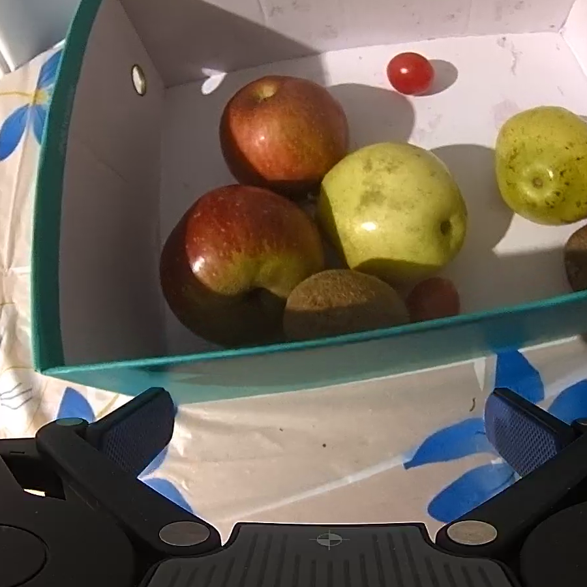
Compare the depth of the smooth yellow-green pear near (392,212) and the cherry tomato near (411,74). Which is farther?
cherry tomato

Ignore everything else; how wide is the smooth yellow-green pear near (392,212) (cm)? A rough figure will do.
6

Could you work out the distance between the cherry tomato near (411,74) and the teal box near (530,4) (cm)? A rough figure will do.
10

